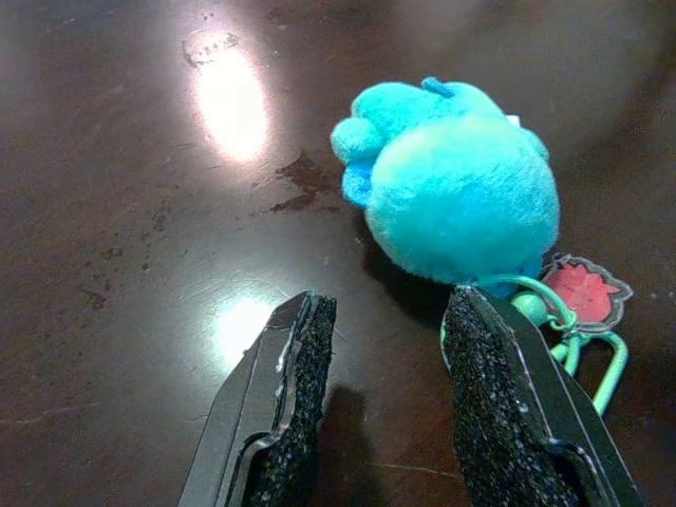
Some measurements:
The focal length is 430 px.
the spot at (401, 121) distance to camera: 14.2 cm
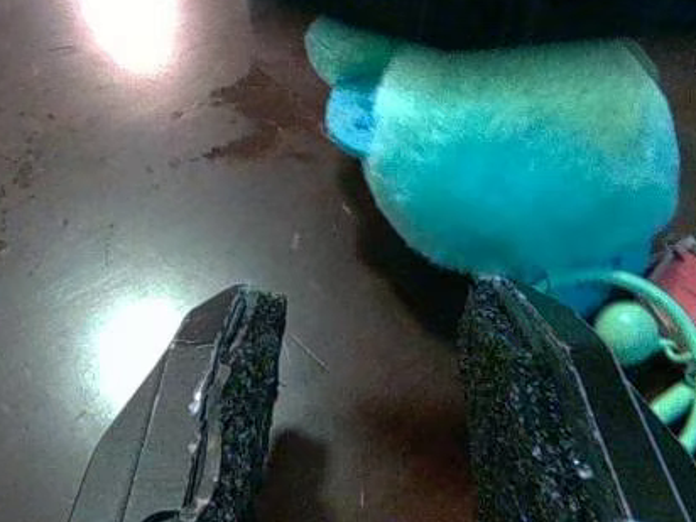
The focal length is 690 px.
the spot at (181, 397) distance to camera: 7.9 cm
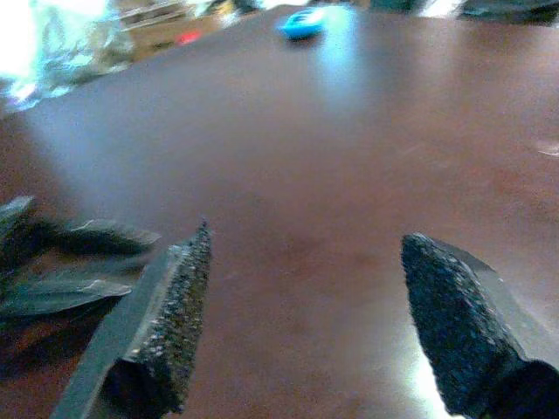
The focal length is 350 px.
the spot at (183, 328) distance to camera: 8.0 cm
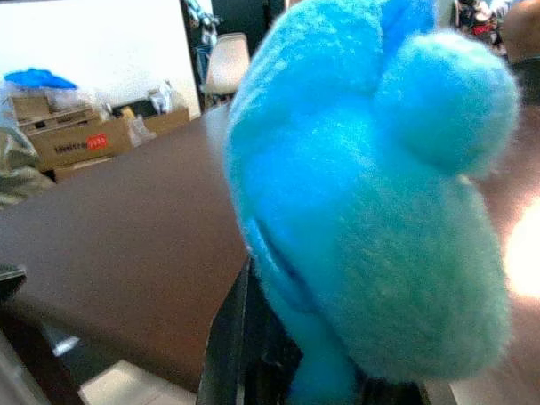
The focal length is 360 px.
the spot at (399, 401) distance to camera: 6.3 cm
